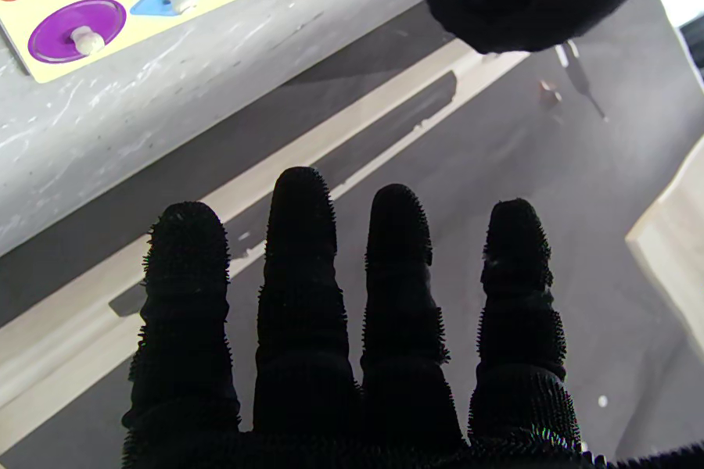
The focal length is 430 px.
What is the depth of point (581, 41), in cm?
89.6
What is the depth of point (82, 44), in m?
0.211
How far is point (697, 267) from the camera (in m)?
0.994
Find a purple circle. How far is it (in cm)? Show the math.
Position in the image: (100, 12)
Edge pixels: (32, 55), (121, 5)
Size in pixels = √((121 - 32)² + (55 - 5)²) = 102 px
Real size ≈ 4.8 cm
Distance = focal length · real size / size in pixels = 430 · 4.8 / 102 = 20.2 cm
